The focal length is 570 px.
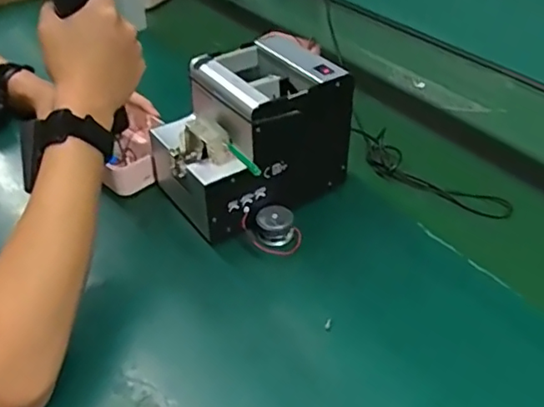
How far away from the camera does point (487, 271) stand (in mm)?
570

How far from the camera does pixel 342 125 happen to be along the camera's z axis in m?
0.61

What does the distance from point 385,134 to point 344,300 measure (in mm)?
283

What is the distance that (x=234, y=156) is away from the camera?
57.5cm

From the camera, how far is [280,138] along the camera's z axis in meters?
0.56

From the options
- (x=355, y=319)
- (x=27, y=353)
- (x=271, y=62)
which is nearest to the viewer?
(x=27, y=353)

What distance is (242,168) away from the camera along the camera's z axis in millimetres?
565

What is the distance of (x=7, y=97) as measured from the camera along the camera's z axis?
0.76m

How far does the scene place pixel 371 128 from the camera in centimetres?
74.9

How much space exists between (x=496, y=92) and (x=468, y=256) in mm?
467

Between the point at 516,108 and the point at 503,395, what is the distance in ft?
2.12

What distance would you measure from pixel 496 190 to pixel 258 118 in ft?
1.11

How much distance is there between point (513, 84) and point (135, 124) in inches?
24.61

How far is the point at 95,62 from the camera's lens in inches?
20.37

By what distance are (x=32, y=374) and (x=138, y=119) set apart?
1.196 feet

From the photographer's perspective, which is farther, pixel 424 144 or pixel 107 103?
pixel 424 144

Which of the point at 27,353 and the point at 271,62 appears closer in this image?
the point at 27,353

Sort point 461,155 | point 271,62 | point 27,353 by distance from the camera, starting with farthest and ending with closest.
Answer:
point 461,155
point 271,62
point 27,353

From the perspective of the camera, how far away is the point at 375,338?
19.32 inches

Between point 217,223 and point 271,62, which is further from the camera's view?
point 271,62

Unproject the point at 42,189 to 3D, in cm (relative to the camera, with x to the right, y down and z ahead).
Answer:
(-18.7, -1.1, 46.3)

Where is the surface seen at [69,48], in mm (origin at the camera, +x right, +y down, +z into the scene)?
(-181, -139, 511)

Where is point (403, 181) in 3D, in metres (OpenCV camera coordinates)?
(0.162, -0.027, 0.701)
